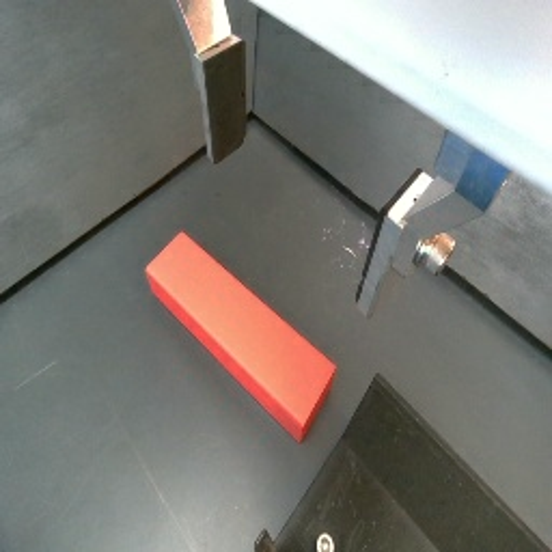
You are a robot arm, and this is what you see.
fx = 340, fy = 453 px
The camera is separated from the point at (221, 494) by 21.3 cm.
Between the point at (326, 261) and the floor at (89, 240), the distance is 21.7 cm.
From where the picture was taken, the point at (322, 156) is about 34.4 cm away.
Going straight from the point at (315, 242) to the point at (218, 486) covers 17.3 cm.
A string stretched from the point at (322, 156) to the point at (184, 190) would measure 14.2 cm.
